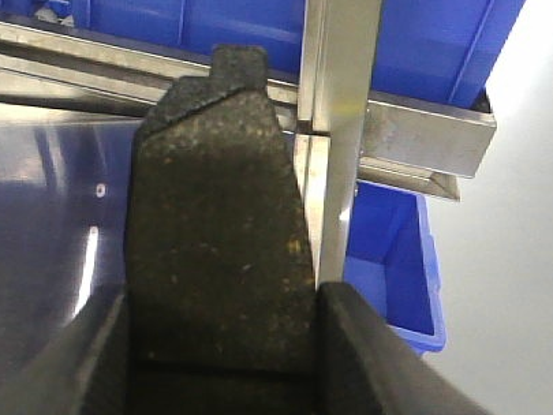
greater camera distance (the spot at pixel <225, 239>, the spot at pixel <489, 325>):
the spot at pixel <489, 325>
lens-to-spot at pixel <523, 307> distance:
166 centimetres
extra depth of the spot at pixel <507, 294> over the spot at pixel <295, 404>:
157 centimetres
